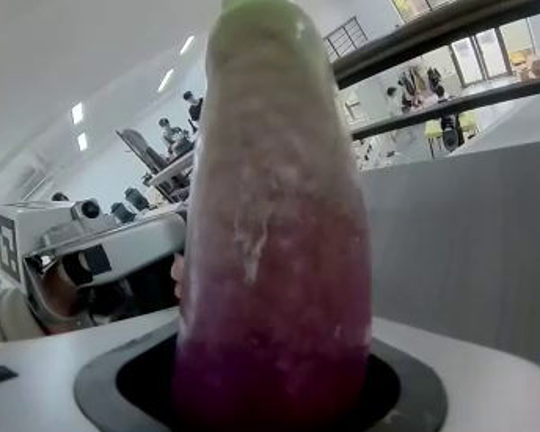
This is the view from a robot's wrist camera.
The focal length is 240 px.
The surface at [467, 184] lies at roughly 376 millimetres from the camera.
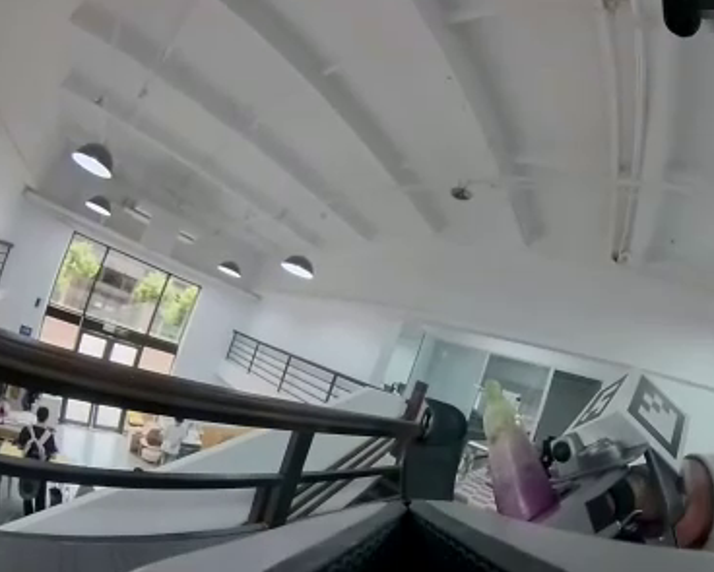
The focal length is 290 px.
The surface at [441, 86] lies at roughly 2488 millimetres from the camera.
